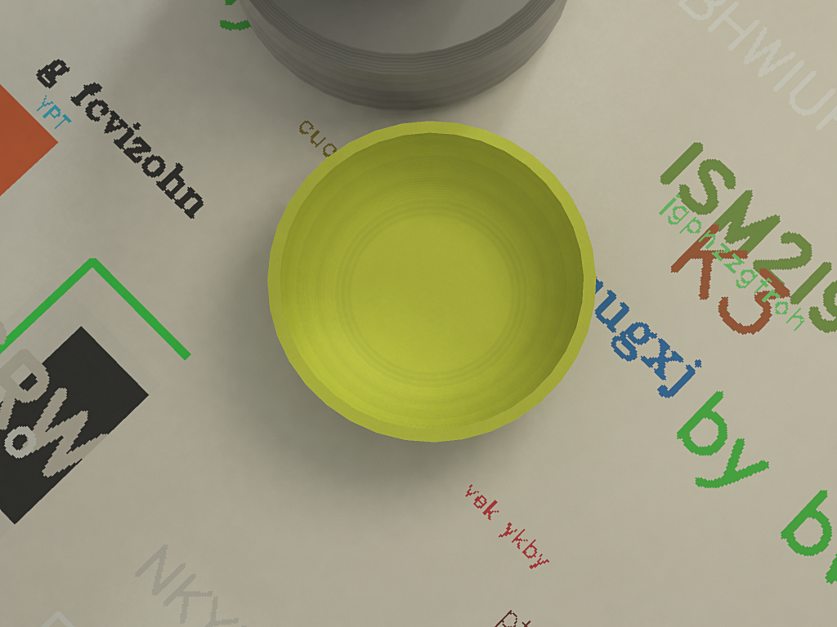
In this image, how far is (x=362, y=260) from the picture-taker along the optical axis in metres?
0.39

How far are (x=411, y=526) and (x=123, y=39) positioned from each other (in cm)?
14.9

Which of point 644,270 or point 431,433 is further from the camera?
point 644,270

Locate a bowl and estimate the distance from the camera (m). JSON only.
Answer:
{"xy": [431, 281], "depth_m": 0.389}

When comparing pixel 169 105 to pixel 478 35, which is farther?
pixel 169 105

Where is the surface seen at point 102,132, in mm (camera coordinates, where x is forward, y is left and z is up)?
(400, 82, 47)

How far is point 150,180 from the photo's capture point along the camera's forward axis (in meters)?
0.40

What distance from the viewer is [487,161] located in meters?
0.38

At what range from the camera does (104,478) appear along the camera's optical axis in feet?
1.26

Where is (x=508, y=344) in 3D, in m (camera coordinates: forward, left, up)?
(0.385, -0.023, -0.008)

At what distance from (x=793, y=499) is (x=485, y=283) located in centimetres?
9.4

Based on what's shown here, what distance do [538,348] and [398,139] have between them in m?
0.06

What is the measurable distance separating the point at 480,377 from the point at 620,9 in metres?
0.11

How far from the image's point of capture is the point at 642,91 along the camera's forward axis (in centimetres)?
40.3

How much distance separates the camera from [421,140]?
37.9 centimetres

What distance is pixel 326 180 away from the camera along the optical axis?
14.82 inches

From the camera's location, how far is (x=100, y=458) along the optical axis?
1.260 ft
